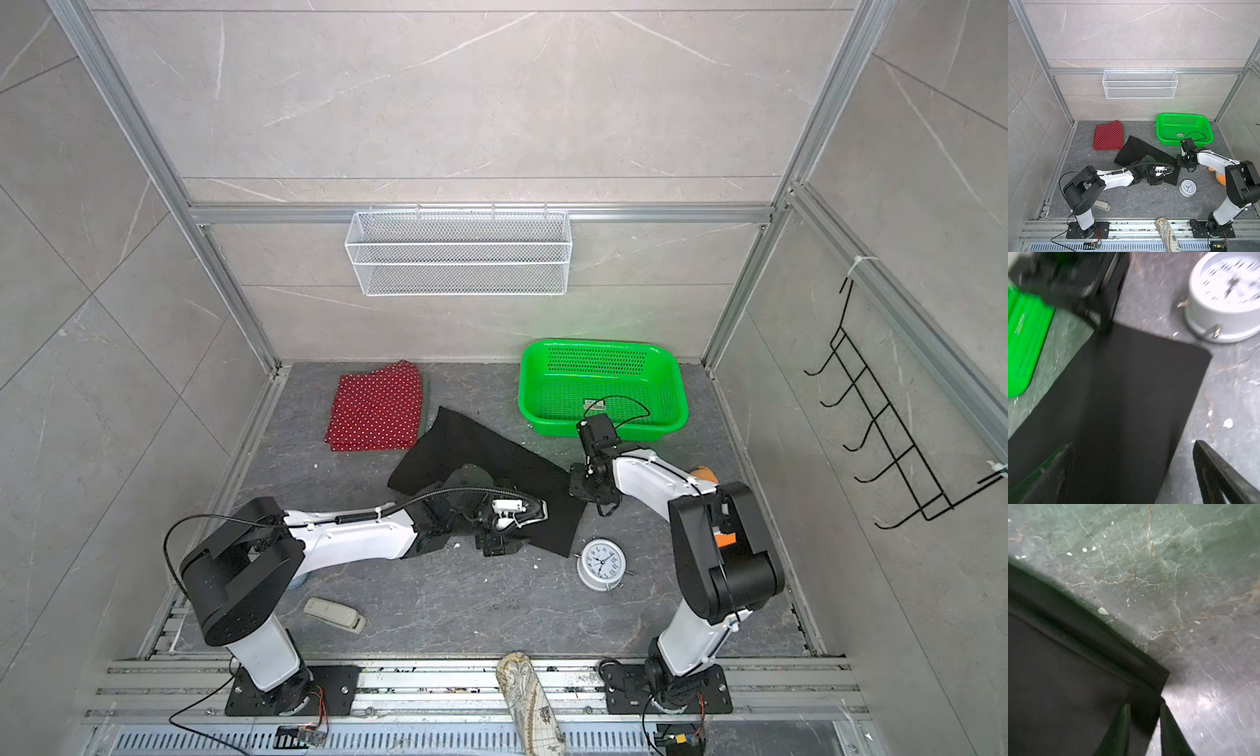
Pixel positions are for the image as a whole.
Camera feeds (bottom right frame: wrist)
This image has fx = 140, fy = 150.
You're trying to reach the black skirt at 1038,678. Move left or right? Left, as far as I can tell.
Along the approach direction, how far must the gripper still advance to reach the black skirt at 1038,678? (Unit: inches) Looks like 1.0 in.
